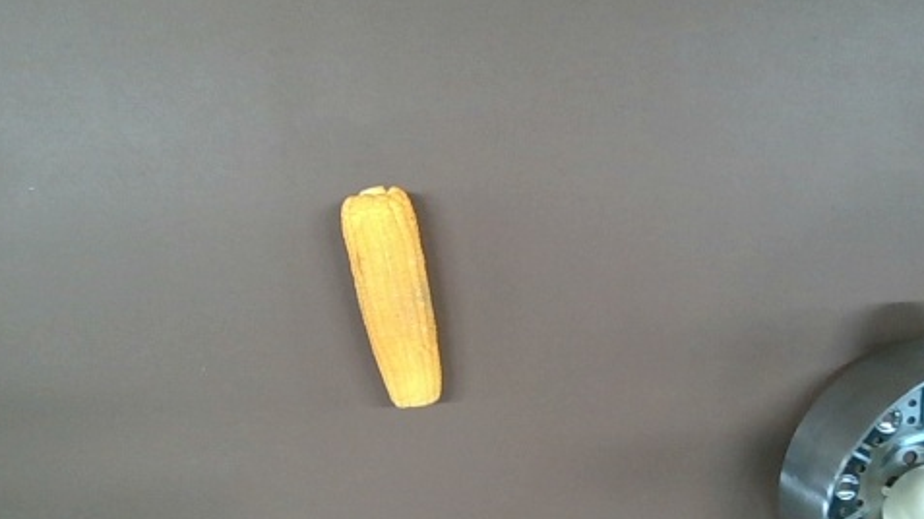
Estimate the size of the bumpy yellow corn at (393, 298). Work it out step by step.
Real size ≈ 15.3 cm
Opposite edges: (372, 189), (415, 406)
Apparent size = sqrt((415 - 372)^2 + (406 - 189)^2) = 221 px
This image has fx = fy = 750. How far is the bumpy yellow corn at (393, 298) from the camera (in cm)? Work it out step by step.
Distance = focal length * real size / apparent size = 750 * 15.3 / 221 = 51.9 cm
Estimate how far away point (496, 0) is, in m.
0.507
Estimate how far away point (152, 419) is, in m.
0.570
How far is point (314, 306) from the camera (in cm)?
55.3
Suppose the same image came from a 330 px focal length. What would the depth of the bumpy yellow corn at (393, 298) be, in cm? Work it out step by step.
Distance = focal length * real size / apparent size = 330 * 15.3 / 221 = 22.8 cm
